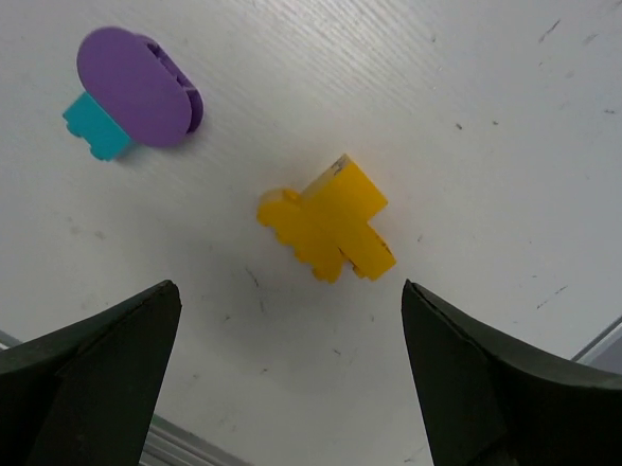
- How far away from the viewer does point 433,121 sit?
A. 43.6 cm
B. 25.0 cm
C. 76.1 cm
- B
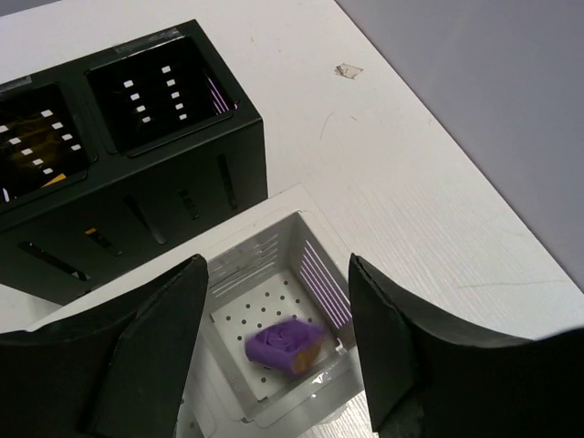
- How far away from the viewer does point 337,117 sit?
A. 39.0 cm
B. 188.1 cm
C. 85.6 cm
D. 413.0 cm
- A
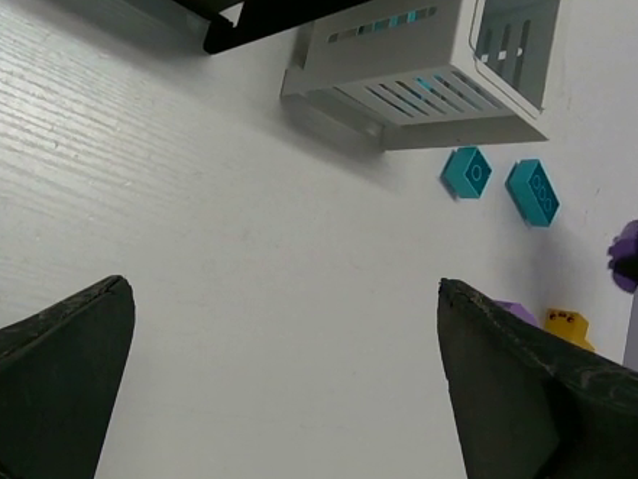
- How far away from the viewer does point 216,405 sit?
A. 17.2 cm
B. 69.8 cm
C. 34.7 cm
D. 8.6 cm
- C
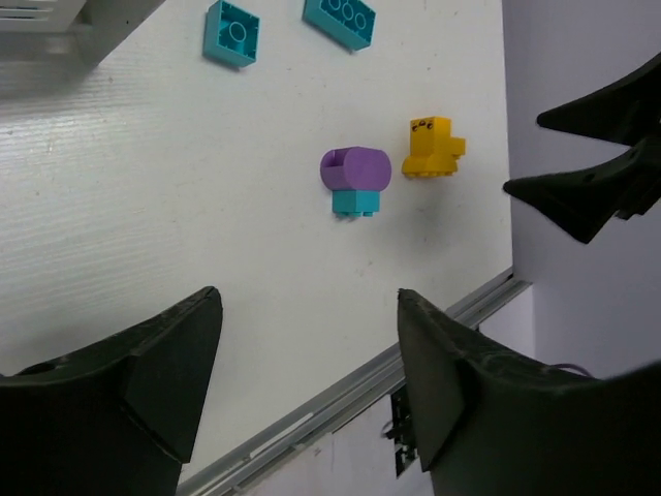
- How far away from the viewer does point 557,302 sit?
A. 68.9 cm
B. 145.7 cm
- A
